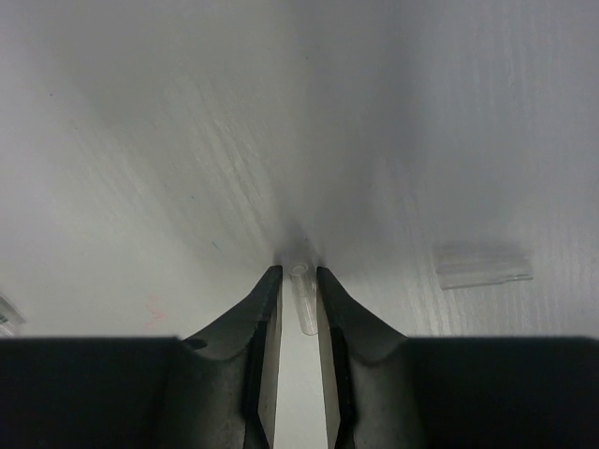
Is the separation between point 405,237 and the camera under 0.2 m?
Yes

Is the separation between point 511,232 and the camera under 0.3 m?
Yes

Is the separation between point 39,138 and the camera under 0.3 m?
Yes

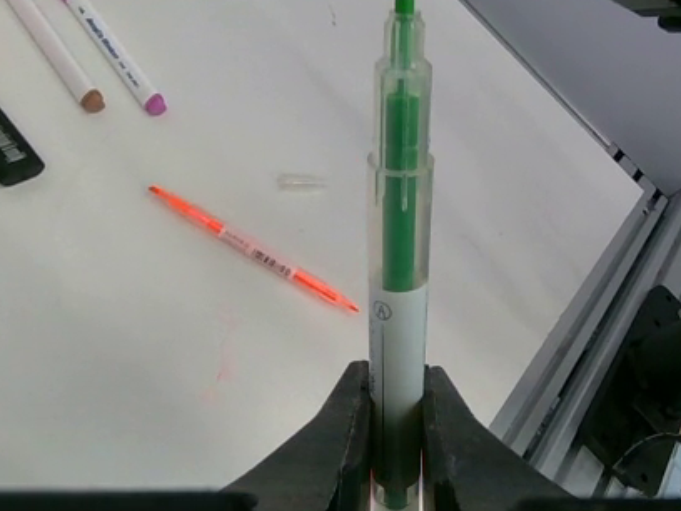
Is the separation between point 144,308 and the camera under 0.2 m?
No

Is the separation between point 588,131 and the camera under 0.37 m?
No

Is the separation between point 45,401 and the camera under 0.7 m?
Yes

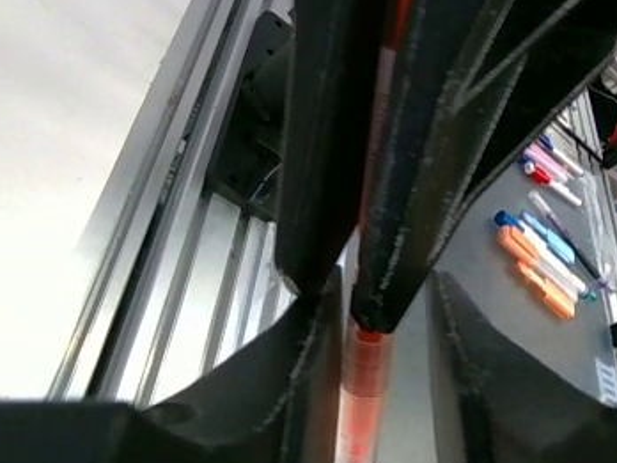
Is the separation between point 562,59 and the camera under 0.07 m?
No

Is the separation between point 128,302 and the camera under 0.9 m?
Yes

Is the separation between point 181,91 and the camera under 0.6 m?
Yes

